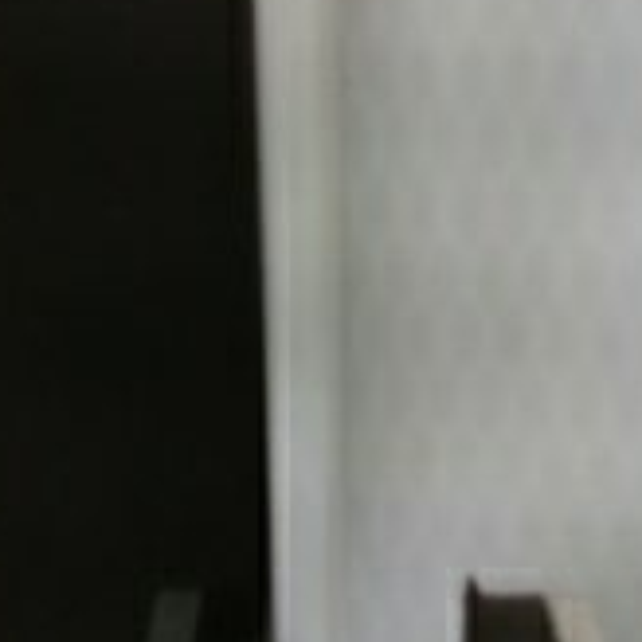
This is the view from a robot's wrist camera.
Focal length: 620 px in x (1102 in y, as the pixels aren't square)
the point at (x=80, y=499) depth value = 116 millimeters
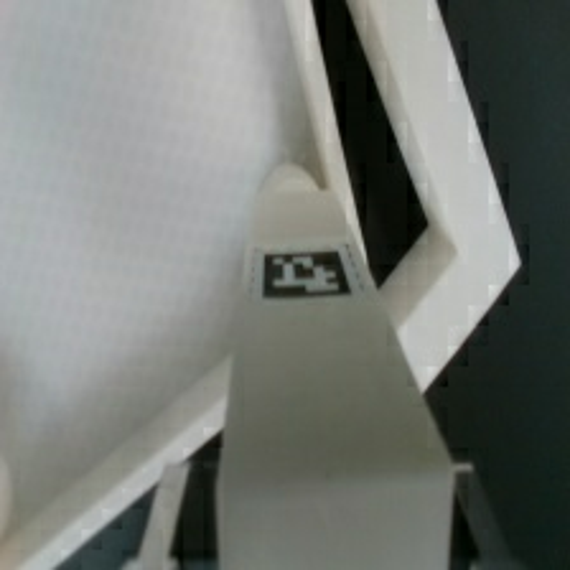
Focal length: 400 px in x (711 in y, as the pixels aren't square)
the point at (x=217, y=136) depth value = 174 millimeters
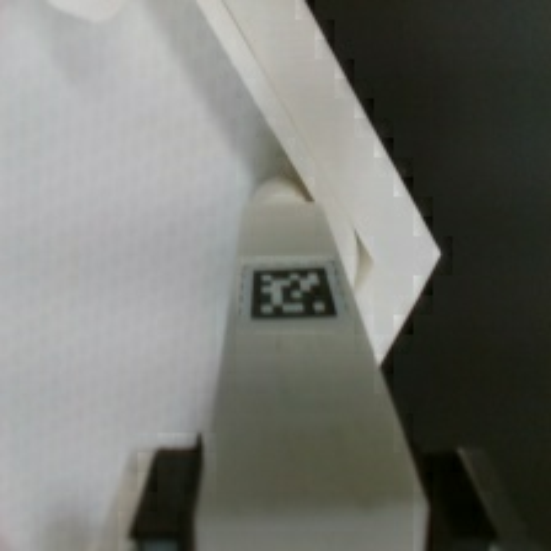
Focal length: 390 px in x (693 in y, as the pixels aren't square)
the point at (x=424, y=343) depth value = 193 millimeters
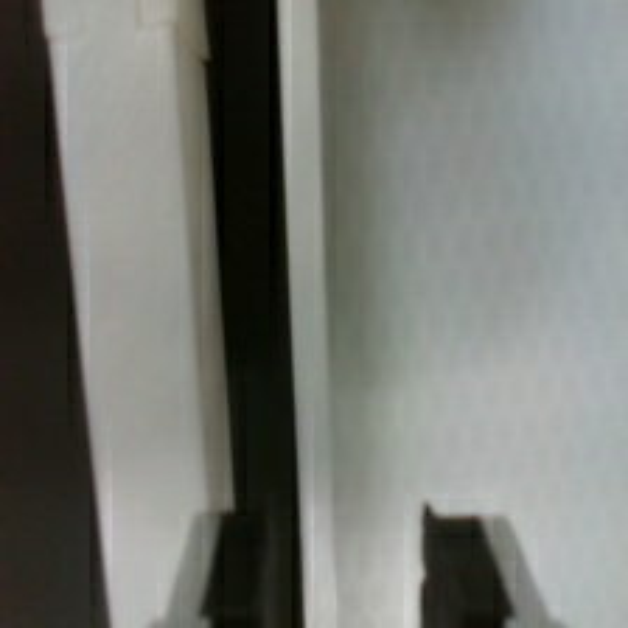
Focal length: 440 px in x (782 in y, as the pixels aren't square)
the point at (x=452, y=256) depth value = 108 millimeters
